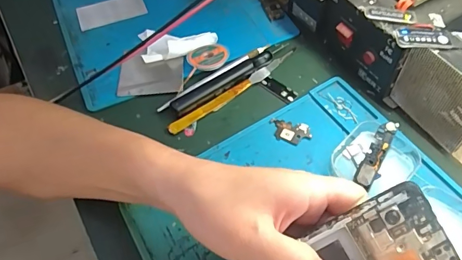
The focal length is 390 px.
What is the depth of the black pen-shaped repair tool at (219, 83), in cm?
40.4
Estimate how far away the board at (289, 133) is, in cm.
37.5
